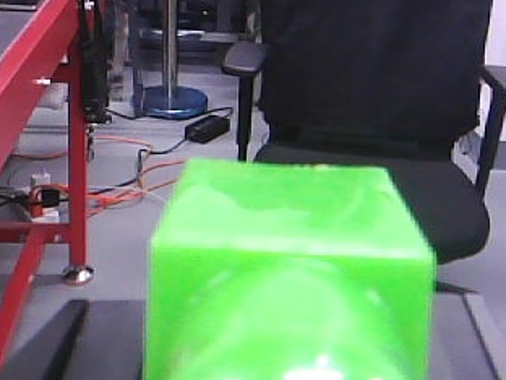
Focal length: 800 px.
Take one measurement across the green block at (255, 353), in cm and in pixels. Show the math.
Real span ≈ 3.3 cm
Opposite edges: (143, 353), (428, 353)
Span in the image = 428 - 143 = 285 px
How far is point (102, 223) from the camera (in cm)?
237.7
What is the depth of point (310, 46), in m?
1.987
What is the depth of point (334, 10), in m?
1.976
